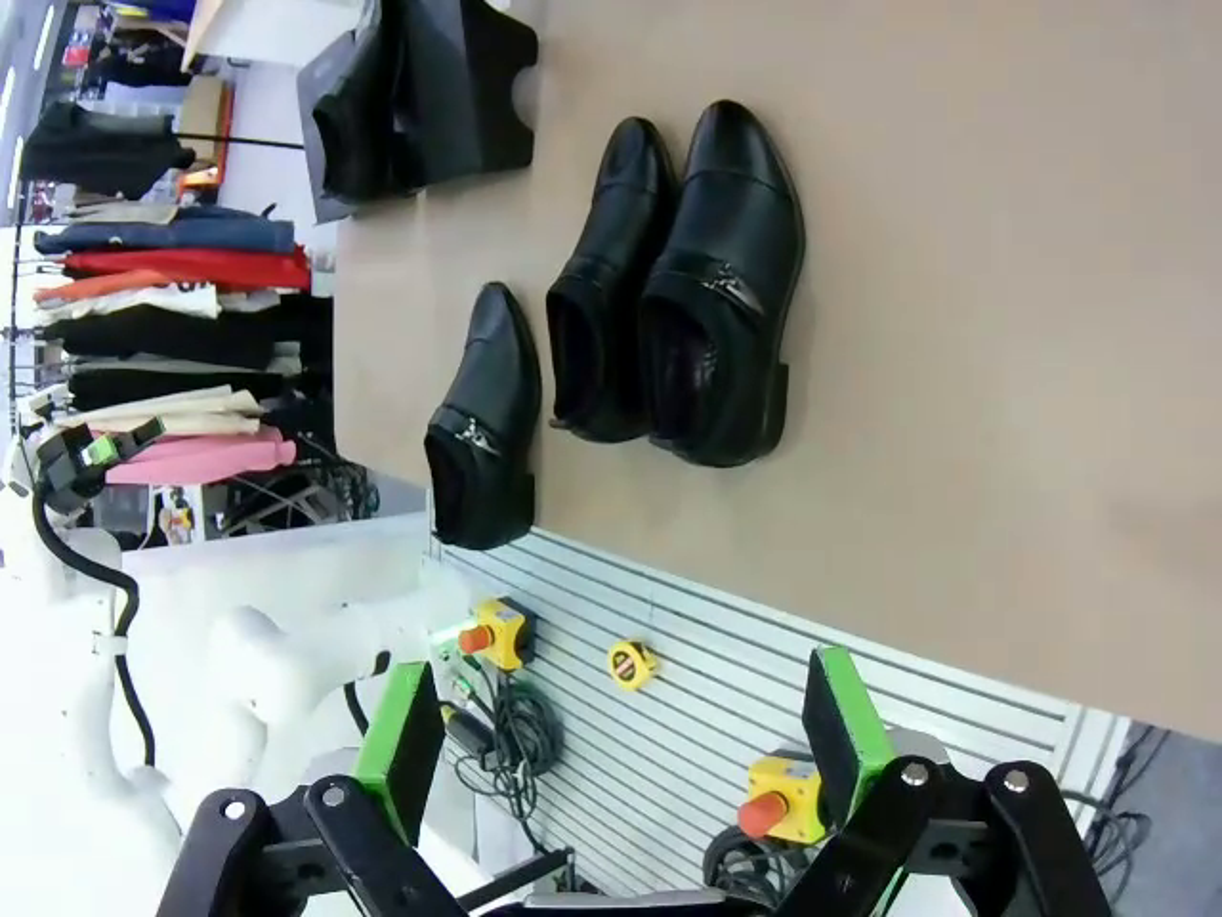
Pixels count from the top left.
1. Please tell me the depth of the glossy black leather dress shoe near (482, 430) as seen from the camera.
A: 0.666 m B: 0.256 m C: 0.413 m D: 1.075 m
A
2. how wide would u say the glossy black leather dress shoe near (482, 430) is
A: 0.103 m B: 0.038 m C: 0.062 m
A
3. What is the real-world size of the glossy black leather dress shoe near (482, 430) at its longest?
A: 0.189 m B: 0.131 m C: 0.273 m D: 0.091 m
C
